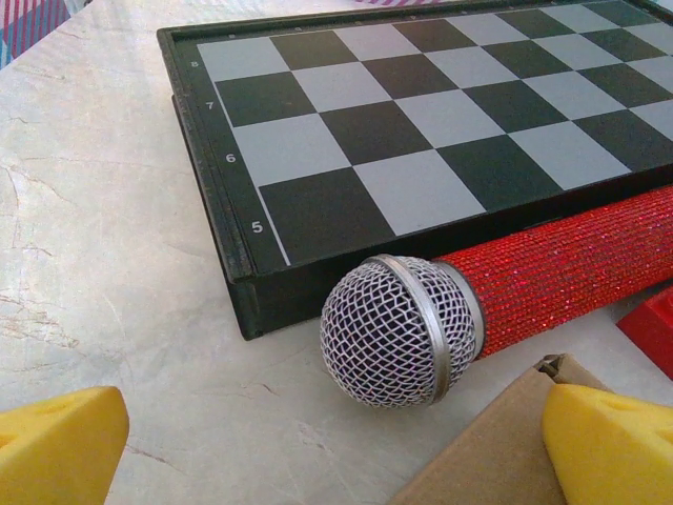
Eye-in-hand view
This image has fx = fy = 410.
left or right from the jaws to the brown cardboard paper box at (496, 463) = right
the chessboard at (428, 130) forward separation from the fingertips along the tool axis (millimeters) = 126
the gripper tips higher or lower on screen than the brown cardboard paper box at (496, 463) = higher
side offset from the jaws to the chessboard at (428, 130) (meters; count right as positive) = +0.044
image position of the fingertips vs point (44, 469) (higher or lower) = higher
